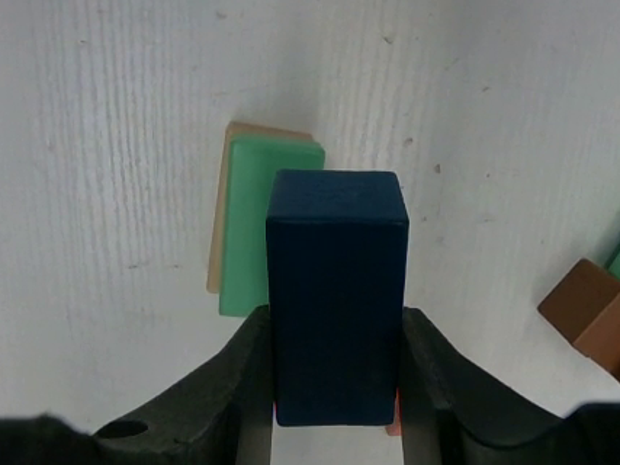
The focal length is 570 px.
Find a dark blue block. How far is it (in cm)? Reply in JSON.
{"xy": [337, 230], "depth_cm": 12.3}
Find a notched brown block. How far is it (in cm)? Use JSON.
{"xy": [601, 317], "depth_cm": 21.1}
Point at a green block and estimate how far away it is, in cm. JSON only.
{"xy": [256, 154], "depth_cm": 17.5}
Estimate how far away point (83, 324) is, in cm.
21.2
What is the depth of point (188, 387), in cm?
9.1
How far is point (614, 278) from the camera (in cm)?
21.7
